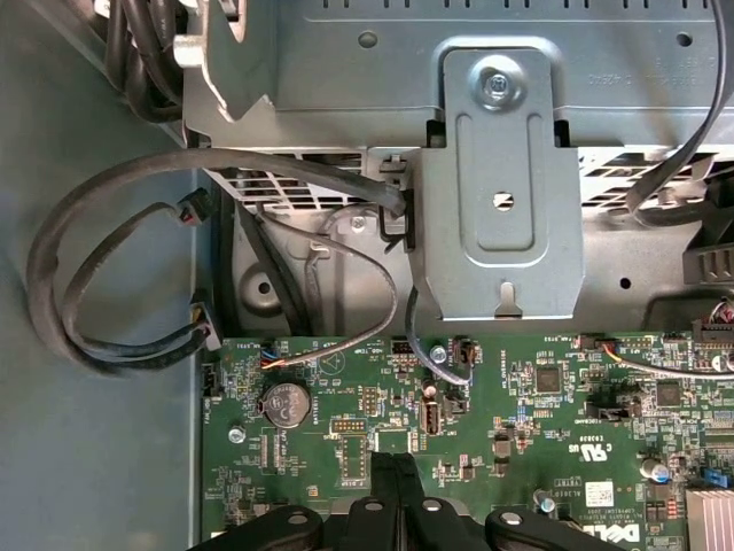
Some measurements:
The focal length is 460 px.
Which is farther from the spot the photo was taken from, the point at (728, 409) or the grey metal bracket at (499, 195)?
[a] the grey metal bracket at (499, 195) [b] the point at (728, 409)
b
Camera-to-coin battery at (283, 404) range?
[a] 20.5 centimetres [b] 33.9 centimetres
a
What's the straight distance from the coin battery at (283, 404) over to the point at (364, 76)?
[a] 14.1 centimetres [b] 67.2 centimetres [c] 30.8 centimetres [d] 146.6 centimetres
a
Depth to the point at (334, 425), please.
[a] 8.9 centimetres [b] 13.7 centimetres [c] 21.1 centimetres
c
